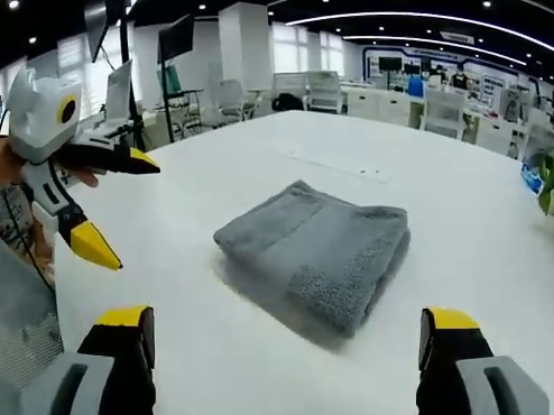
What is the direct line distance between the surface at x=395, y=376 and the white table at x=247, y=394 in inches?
roughly 4.9 in
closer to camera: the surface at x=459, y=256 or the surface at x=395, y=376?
the surface at x=395, y=376
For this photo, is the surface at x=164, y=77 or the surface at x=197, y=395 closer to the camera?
the surface at x=197, y=395
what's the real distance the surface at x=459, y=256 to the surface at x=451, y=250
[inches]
roughly 0.6 in
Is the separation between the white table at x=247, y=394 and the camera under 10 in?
yes
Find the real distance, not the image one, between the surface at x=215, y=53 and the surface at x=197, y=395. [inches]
roughly 221.7 in
